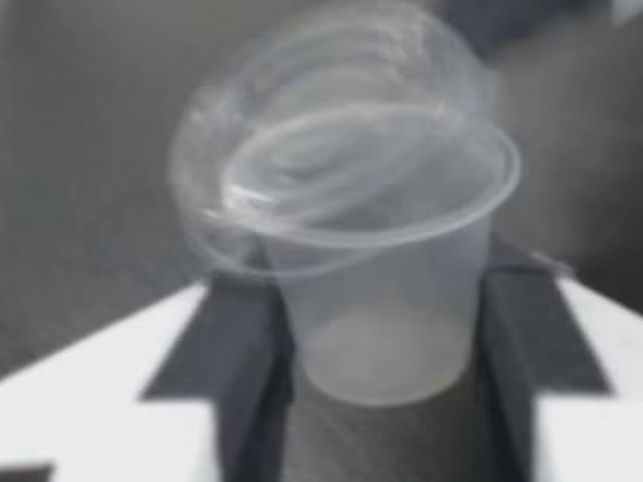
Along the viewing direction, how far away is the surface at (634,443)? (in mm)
From the viewpoint of this photo, the surface at (634,443) is 63 millimeters away.
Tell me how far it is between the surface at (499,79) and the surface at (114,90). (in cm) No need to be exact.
The distance from the surface at (499,79) to the surface at (114,90) is 14 centimeters.
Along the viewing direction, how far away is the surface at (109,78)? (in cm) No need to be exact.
From the lens, the surface at (109,78) is about 37 centimeters away.
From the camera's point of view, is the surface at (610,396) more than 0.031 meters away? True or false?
true
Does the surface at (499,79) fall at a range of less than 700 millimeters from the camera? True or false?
true
